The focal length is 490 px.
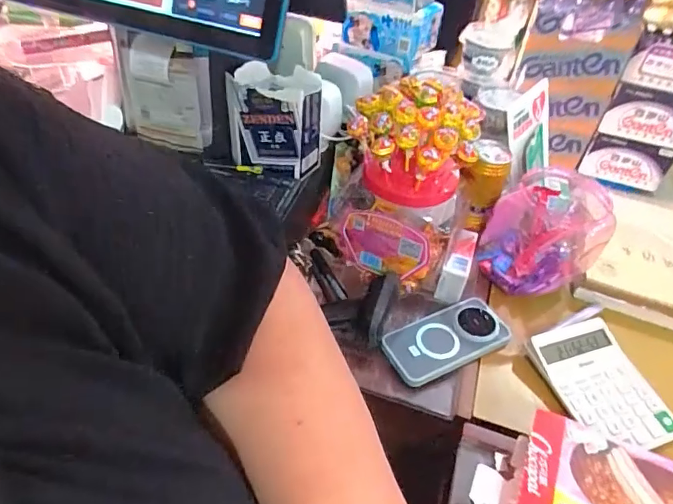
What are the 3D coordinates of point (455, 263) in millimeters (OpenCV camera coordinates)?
(162, 16, 666)

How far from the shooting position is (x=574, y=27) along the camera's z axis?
2.160 m

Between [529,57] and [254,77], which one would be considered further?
[529,57]

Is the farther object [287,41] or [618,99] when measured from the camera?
[618,99]

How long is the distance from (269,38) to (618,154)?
2367mm

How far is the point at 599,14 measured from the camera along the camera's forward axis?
2.100 metres

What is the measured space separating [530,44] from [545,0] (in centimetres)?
20.5

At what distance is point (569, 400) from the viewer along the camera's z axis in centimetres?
58.4

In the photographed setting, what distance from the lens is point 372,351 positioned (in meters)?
0.617

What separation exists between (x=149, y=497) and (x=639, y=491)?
0.421 metres

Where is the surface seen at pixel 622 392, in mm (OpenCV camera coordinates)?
(345, 169, 589)

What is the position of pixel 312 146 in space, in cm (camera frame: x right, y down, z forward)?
(-3.3, -14.7, 68.1)

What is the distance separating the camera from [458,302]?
26.74 inches

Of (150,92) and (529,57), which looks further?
(529,57)

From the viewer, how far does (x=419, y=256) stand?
627 mm

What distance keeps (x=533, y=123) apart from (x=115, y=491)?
0.760m

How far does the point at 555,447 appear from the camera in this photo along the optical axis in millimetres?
463

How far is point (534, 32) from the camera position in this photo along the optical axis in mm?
2239

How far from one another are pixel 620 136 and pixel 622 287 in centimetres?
194.7

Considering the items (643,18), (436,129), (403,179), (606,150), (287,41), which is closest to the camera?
(436,129)

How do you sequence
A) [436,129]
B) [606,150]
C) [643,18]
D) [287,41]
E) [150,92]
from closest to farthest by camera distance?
[436,129] → [150,92] → [287,41] → [643,18] → [606,150]

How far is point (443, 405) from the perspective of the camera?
1.933 feet

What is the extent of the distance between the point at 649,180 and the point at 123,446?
2.717 metres
